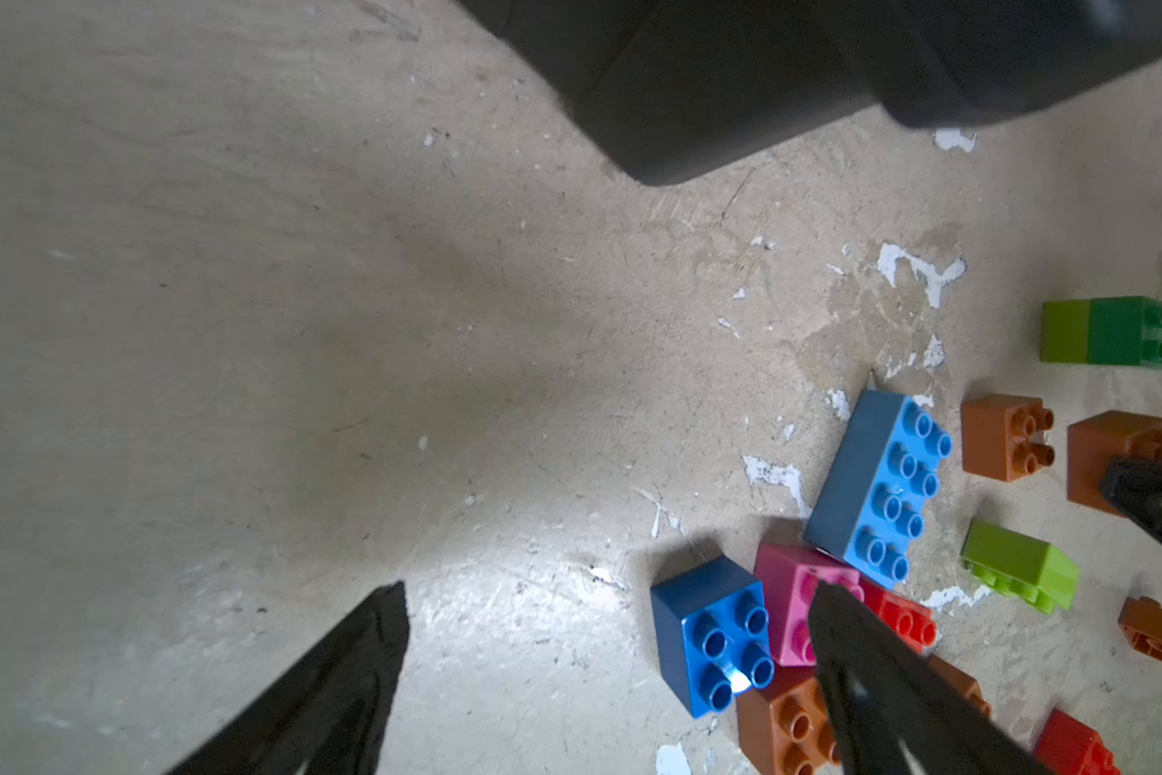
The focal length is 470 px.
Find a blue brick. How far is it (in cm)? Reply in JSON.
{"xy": [710, 613], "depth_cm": 14.4}
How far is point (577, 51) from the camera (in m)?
0.11
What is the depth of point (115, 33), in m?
0.10
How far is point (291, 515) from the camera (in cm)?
11.5
